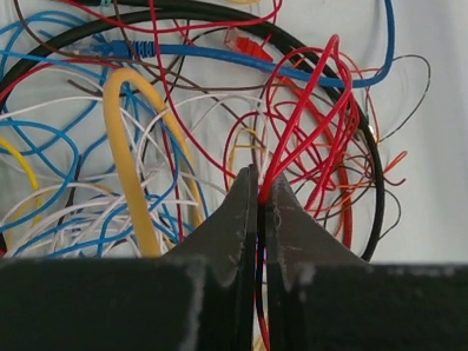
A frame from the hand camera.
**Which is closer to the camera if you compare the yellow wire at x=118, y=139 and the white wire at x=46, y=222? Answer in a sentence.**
The yellow wire is nearer.

